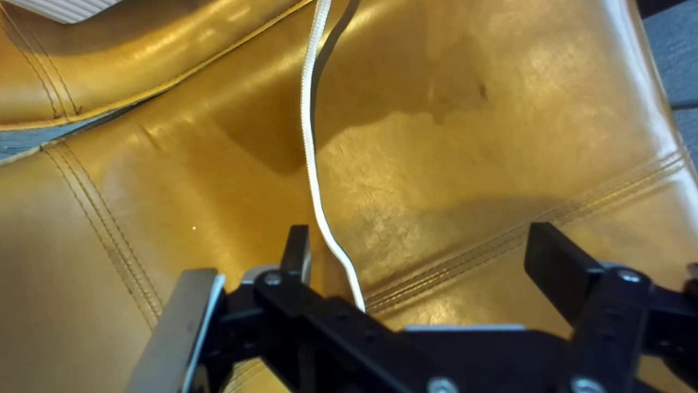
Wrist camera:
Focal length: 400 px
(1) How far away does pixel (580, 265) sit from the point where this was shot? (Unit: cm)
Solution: Maybe 12.2 centimetres.
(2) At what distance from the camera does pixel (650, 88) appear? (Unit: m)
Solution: Its depth is about 0.285 metres.
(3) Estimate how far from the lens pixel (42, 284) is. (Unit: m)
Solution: 0.230 metres.
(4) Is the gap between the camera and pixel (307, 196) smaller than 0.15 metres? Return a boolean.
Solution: False
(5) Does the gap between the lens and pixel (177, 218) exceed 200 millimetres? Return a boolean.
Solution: True
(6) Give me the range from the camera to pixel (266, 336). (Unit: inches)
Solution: Estimated at 4.4 inches.
